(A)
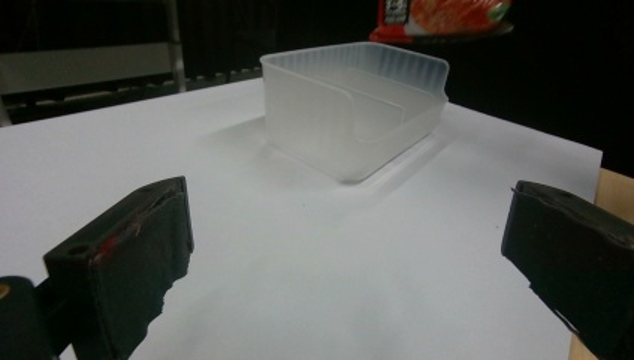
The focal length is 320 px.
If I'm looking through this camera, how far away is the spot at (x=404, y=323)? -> 20.0 cm.
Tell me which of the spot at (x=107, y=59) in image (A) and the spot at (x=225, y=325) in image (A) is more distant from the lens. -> The spot at (x=107, y=59) in image (A).
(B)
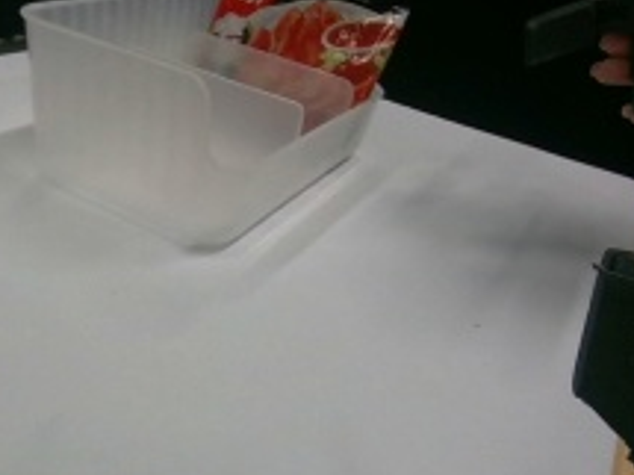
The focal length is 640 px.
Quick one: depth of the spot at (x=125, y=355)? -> 24.5 cm.
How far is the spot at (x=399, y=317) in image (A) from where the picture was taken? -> 20.3 cm.
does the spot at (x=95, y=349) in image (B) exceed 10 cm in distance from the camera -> Yes.
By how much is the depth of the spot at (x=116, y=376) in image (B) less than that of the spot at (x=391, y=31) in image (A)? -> 19.4 cm.
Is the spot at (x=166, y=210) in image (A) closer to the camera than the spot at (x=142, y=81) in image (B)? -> Yes.
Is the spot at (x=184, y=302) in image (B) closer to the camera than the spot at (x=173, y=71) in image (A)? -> Yes.
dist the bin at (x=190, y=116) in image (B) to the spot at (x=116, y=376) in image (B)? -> 11.9 cm.
